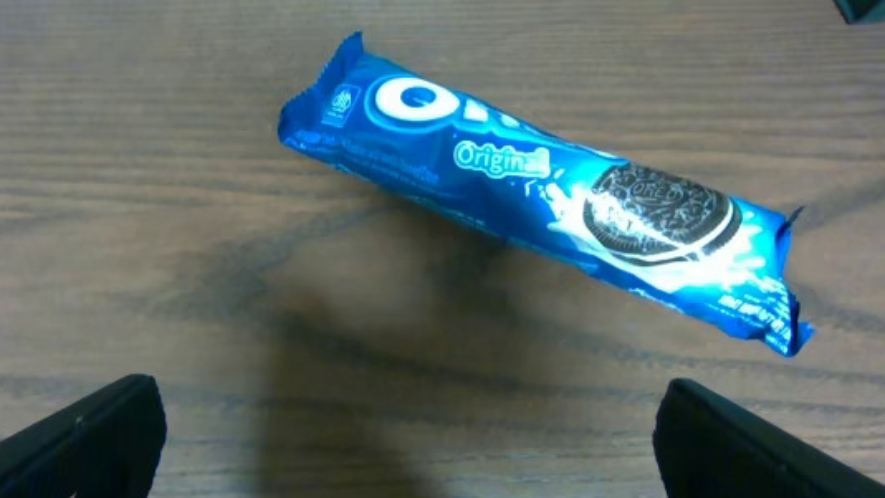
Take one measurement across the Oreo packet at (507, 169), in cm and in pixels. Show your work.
Physical size: about 17.1 cm
Opposite edges: (313, 86), (787, 290)
Apparent size = sqrt((787 - 313)^2 + (290 - 86)^2) = 516 px
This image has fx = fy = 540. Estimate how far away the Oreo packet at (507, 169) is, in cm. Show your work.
Depth = focal length * physical size / apparent size = 540 * 17.1 / 516 = 17.9 cm
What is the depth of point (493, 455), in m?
0.182
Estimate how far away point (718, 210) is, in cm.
16.8
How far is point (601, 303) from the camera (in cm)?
20.0
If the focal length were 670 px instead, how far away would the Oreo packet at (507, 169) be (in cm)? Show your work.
Depth = focal length * physical size / apparent size = 670 * 17.1 / 516 = 22.2 cm
